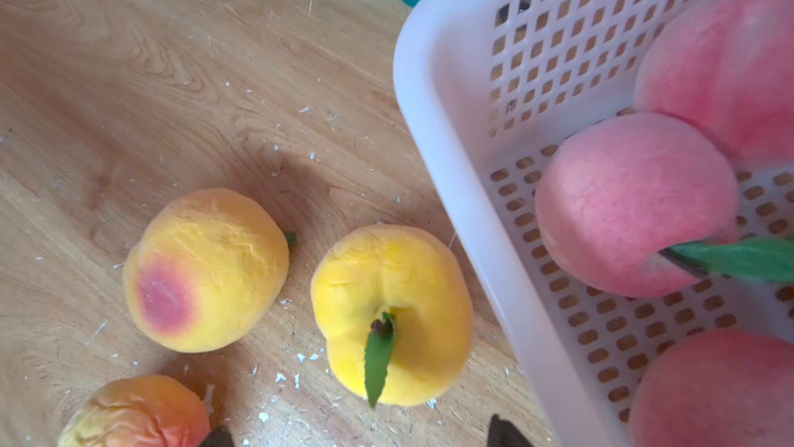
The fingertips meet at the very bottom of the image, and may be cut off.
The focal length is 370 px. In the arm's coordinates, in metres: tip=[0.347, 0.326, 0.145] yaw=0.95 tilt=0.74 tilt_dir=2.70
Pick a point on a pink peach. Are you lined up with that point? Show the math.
Pink peach: at (638, 189)
Going straight down, the gripper lands at: (390, 401)
Offset right in the picture ≈ 0.097 m
Offset up in the picture ≈ 0.076 m
Picture right, in the arm's axes = (cos(yaw), sin(yaw)) = (cos(0.95), sin(0.95)) = (0.582, 0.813)
Picture up, in the arm's axes = (-sin(yaw), cos(yaw)) = (-0.813, 0.582)
Move = offset right * picture right + offset up * picture up = 0.097 * (0.582, 0.813) + 0.076 * (-0.813, 0.582) = (-0.005, 0.123) m
New position = tip + move = (0.347, 0.326) + (-0.005, 0.123) = (0.342, 0.449) m
Length of the move = sqrt((-0.005)^2 + 0.123^2) = 0.123 m
Lined up (within 0.02 m)? 0.123 >= 0.02, so no
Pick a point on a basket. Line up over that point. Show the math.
Basket: at (525, 42)
Going straight down, the gripper lands at: (390, 401)
Offset right in the picture ≈ 0.064 m
Offset up in the picture ≈ 0.144 m
Picture right, in the arm's axes = (cos(yaw), sin(yaw)) = (cos(0.95), sin(0.95)) = (0.582, 0.813)
Picture up, in the arm's axes = (-sin(yaw), cos(yaw)) = (-0.813, 0.582)
Move = offset right * picture right + offset up * picture up = 0.064 * (0.582, 0.813) + 0.144 * (-0.813, 0.582) = (-0.080, 0.136) m
New position = tip + move = (0.347, 0.326) + (-0.080, 0.136) = (0.267, 0.462) m
Length of the move = sqrt((-0.080)^2 + 0.136^2) = 0.158 m
Lined up before moving (within 0.02 m)? 0.158 >= 0.02, so no
